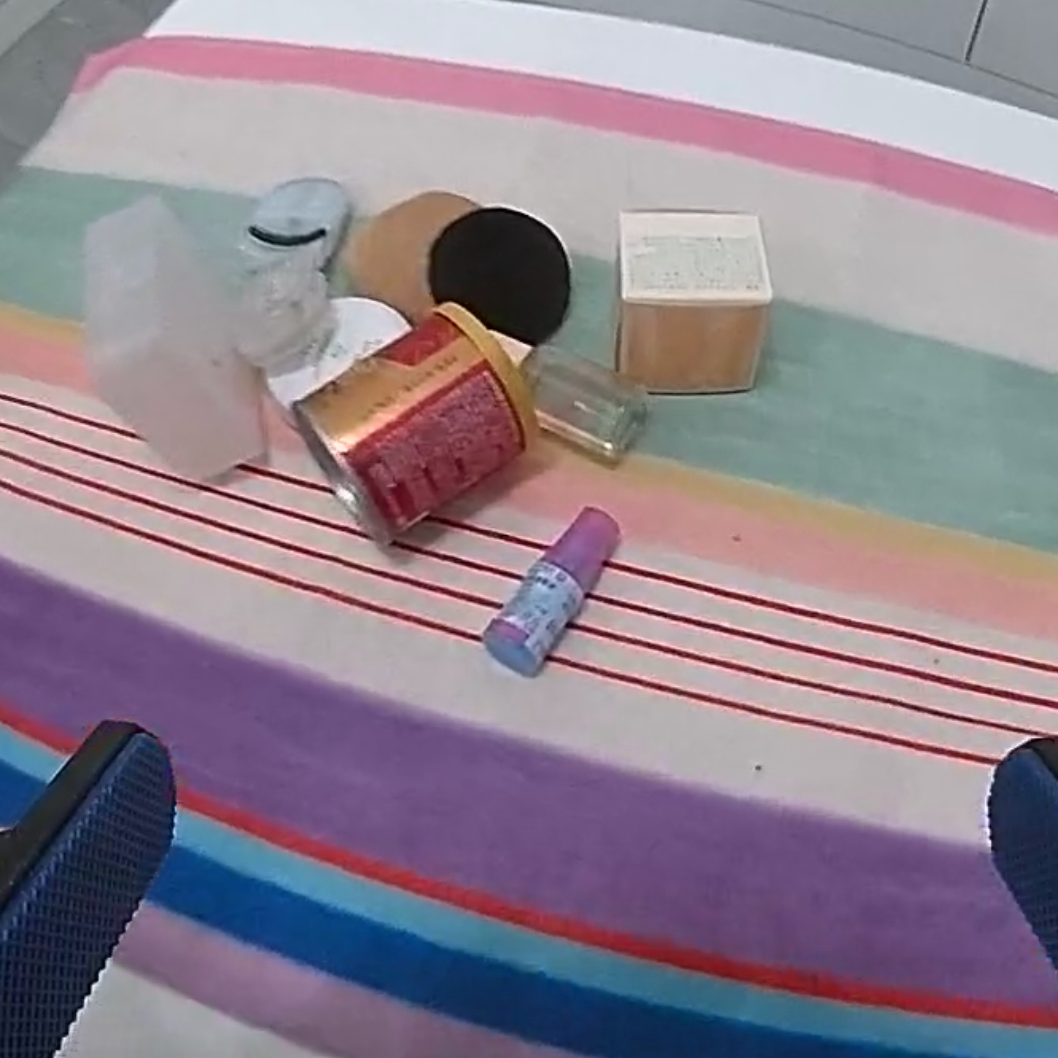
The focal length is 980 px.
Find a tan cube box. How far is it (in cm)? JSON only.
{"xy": [692, 298], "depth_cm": 31.8}
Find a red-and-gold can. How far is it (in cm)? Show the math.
Pixel: (422, 441)
Edge pixels: (334, 484), (513, 357)
Size in the image = √((513 - 334)² + (484 - 357)²) = 219 px
Physical size ≈ 6.7 cm
Distance = focal length · physical size / size in the image = 980 · 6.7 / 219 = 30.0 cm
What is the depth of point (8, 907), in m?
0.070
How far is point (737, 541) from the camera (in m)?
0.328
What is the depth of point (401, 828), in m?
0.276
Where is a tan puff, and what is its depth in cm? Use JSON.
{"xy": [406, 242], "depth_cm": 37.7}
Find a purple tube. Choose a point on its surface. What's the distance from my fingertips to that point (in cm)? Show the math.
Where the fingertips would meet: at (583, 725), depth ≈ 12.9 cm
Purple tube: at (549, 592), depth ≈ 29.8 cm
Ahead = object depth - fingertip depth = 29.8 - 12.9 = 16.9 cm
Right of the fingertips ≈ -0.9 cm
Down from the fingertips ≈ 0.6 cm
Straight-line distance = √(ahead² + right² + down²) = √(16.9² + (-0.9)² + 0.6²) = 16.9 cm
